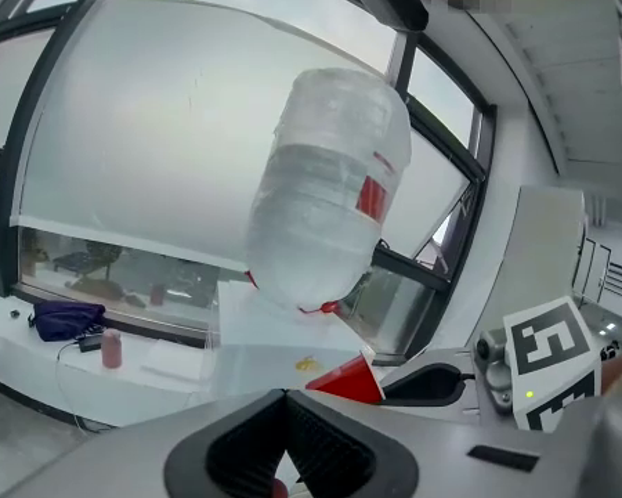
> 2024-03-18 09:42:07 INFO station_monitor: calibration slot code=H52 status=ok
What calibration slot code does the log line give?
The calibration slot code in the log line is H52.
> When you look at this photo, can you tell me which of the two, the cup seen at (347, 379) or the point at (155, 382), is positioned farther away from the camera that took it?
point at (155, 382)
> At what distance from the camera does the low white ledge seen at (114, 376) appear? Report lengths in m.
0.44
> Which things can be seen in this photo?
A large water bottle, a red cup, a purple bag, a pink container, black-and-white markers, windows with blinds and a black gripper are in view.
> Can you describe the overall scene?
This is an indoor room seen through a wide-angle camera, with dark-framed windows partly covered by pale blinds. A large upturned water bottle stands on a white dispenser, and various items rest on the ledge beneath the windows. A black gripper reaches in from the bottom edge.
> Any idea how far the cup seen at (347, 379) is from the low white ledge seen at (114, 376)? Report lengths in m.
0.80
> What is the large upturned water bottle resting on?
A white water dispenser
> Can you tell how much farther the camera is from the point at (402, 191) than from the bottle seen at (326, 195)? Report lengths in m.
0.91
